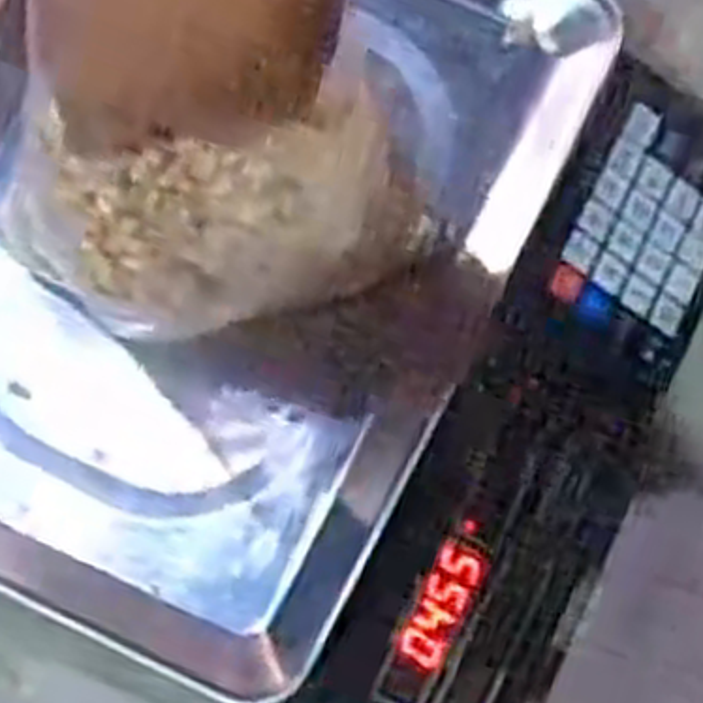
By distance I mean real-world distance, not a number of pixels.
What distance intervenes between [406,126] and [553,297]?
0.098 m

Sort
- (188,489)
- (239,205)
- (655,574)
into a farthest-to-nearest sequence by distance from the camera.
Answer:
1. (655,574)
2. (188,489)
3. (239,205)

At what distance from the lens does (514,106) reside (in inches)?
24.03

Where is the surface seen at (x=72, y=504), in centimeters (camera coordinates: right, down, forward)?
(-11.0, 6.1, 56.3)

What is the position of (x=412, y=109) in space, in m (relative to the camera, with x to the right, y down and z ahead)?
(0.026, -0.102, 0.611)

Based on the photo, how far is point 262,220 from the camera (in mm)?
519

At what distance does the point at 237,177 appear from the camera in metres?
0.524

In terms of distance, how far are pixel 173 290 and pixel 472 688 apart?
219mm

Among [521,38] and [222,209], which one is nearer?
[222,209]

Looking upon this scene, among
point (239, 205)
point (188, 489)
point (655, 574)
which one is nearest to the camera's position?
point (239, 205)

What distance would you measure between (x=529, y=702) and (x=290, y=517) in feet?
0.489

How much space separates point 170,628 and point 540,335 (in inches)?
8.19

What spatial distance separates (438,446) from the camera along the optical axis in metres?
0.611

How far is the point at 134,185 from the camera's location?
52.5 centimetres

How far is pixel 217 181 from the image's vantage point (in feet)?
1.729

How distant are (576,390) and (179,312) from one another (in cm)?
19.4

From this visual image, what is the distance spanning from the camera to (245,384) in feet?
1.909

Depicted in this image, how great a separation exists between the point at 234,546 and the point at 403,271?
0.132 meters

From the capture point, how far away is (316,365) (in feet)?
1.932

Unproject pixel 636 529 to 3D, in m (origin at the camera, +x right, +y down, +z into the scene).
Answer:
(0.131, 0.082, 0.645)

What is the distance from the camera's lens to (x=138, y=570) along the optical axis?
1.825 ft

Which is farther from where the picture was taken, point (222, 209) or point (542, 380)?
point (542, 380)

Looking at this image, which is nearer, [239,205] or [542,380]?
[239,205]
